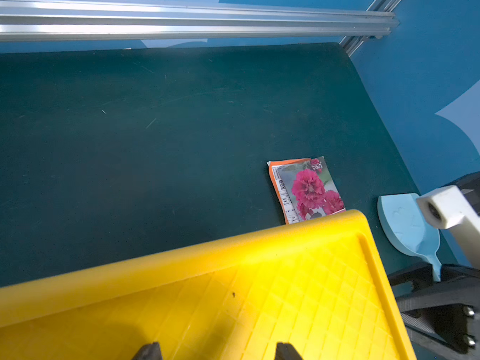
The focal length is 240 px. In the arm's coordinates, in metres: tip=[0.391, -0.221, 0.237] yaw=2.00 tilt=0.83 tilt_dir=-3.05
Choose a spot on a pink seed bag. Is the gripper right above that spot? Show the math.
Pink seed bag: pixel (306, 192)
Where the gripper would land: (208, 335)
Offset right in the picture ≈ 0.244 m
Offset up in the picture ≈ 0.165 m
Picture right, in the arm's axes = (cos(yaw), sin(yaw)) = (cos(2.00), sin(2.00)) = (-0.416, 0.909)
Picture up, in the arm's axes = (-sin(yaw), cos(yaw)) = (-0.909, -0.416)
Move = offset right × picture right + offset up × picture up = 0.244 × (-0.416, 0.909) + 0.165 × (-0.909, -0.416) = (-0.251, 0.153) m
Target = tip + move = (0.391, -0.221) + (-0.251, 0.153) = (0.140, -0.068) m
Distance to move = √((-0.251)² + 0.153²) = 0.294 m
Lined up (within 0.02 m)? 0.294 ≥ 0.02, so no
